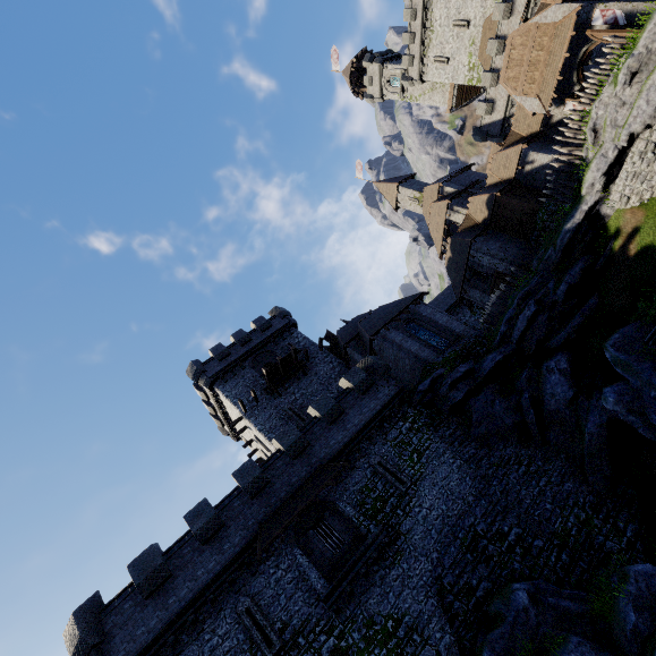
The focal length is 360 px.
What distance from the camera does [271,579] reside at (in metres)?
17.8

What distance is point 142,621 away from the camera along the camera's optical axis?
1688 cm

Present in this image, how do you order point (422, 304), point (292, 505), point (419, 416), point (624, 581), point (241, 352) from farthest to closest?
point (241, 352) → point (422, 304) → point (419, 416) → point (292, 505) → point (624, 581)

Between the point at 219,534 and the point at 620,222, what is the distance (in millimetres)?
27553

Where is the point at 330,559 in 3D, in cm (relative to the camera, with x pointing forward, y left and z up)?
(1839, -14, -1155)

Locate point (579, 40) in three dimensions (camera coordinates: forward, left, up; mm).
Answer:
(23410, -16951, 19389)

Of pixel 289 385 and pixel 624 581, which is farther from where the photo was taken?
pixel 289 385

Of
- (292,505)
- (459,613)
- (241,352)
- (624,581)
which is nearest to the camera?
(624,581)

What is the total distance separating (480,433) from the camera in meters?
21.4

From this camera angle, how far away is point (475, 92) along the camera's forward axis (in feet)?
167

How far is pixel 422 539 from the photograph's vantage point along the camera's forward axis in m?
18.2

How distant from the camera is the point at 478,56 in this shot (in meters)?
45.0

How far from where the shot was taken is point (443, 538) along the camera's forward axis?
1816cm

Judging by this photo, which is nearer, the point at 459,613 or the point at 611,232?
the point at 459,613

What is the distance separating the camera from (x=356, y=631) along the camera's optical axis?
16065 mm

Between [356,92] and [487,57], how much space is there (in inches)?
1094

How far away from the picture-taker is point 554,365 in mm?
19705

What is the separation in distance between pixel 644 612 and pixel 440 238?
113 ft

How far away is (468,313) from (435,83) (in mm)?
35654

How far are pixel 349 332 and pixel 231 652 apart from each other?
22.9 meters

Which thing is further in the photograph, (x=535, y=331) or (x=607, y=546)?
(x=535, y=331)

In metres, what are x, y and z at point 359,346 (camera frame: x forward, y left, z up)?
(31.66, -2.81, -1.57)

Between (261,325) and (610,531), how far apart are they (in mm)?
30395
